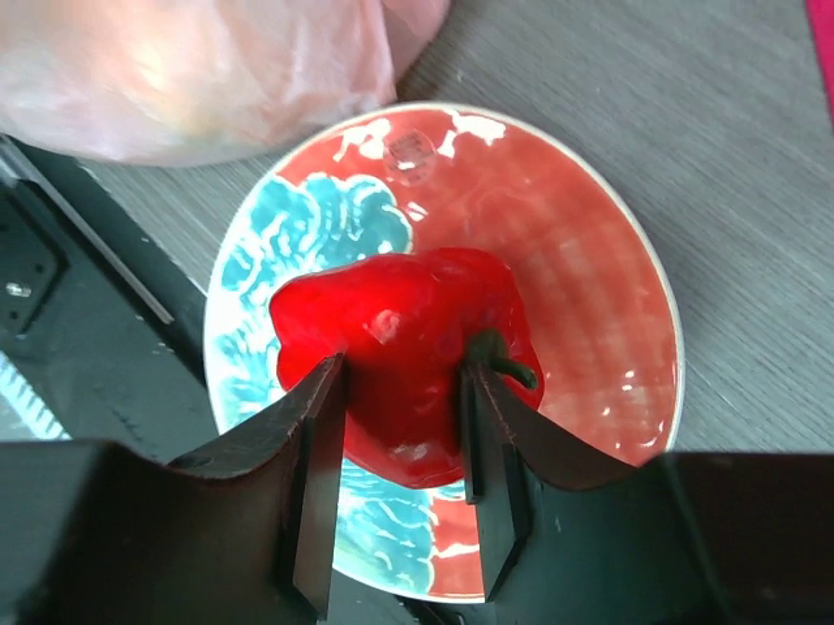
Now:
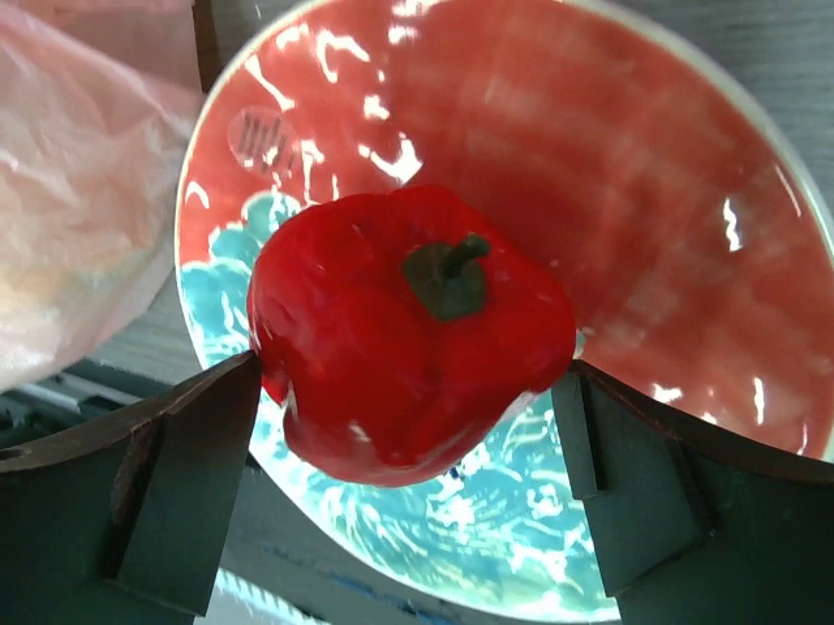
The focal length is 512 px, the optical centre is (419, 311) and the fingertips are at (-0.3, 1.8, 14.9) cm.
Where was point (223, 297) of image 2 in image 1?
[281, 215]
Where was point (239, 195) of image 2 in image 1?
[359, 168]
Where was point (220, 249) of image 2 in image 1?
[313, 187]
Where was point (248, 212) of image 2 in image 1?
[356, 183]
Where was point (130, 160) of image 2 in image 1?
[327, 100]
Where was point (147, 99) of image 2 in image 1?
[379, 82]
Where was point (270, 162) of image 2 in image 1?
[401, 168]
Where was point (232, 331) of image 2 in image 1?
[266, 240]
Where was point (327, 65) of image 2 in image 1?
[491, 155]
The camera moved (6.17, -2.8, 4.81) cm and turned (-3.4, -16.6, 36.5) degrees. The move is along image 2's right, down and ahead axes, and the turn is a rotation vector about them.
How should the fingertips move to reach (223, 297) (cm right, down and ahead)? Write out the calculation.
Match in image 1: (281, 215)
Lens distortion: small
Without the rotation = (281, 215) rotated by (3.4, 16.6, -36.5) degrees = (385, 243)
Shift in x = 385 - 223 = 162 px
Pixels from centre = 385 - 419 = -34 px
Depth = (focal length * move right - pixels from centre * move ahead) / shift = (512 * 6.17 - (-34) * 4.81) / 162 = (3159.04 - (-163.54)) / 162 = 3322.58 / 162 = 20.5 cm
Right of the camera = (x - centre x) * depth / focal length = (223 - 419) * 20.5 / 512 = -7.8 cm
Down from the camera = (y - centre y) * depth / focal length = (297 - 311) * 20.5 / 512 = -0.6 cm
From the fingertips = (right, down, depth) - fingertips = (-7.8, -0.6, 20.5) - (-0.3, 1.8, 14.9) = (-7.5, -2.4, 5.6) cm
Between the fingers? no
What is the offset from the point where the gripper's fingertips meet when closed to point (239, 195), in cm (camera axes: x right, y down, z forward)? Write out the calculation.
Match in image 1: (359, 168)
Lens distortion: small
Without the rotation = (359, 168) rotated by (3.4, 16.6, -36.5) degrees = (415, 158)
Shift in x = 415 - 239 = 176 px
Pixels from centre = 415 - 419 = -4 px
Depth = (focal length * move right - pixels from centre * move ahead) / shift = (512 * 6.17 - (-4) * 4.81) / 176 = (3159.04 - (-19.24)) / 176 = 3178.28 / 176 = 18.1 cm
Right of the camera = (x - centre x) * depth / focal length = (239 - 419) * 18.1 / 512 = -6.4 cm
Down from the camera = (y - centre y) * depth / focal length = (195 - 311) * 18.1 / 512 = -4.1 cm
From the fingertips = (right, down, depth) - fingertips = (-6.4, -4.1, 18.1) - (-0.3, 1.8, 14.9) = (-6.1, -5.9, 3.2) cm
Between the fingers? no
